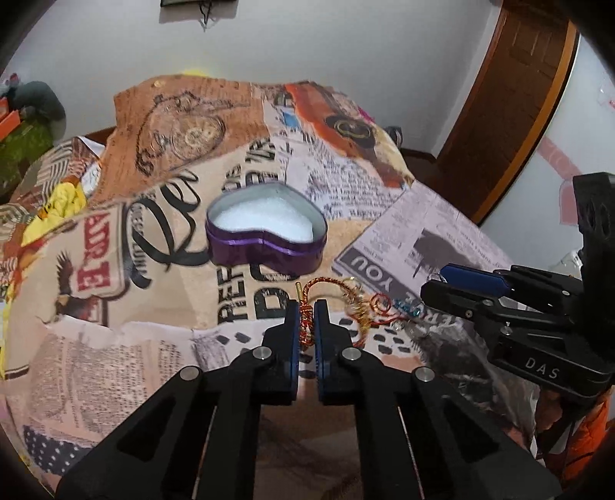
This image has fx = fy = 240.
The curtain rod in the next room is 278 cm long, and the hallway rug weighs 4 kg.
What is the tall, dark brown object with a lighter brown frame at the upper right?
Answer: A door
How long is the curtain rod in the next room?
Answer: 278 cm
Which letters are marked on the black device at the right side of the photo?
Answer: DAS
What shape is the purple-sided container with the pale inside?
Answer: The container is shaped like a heart.
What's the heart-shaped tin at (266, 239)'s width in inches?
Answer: Roughly 3.8 inches.
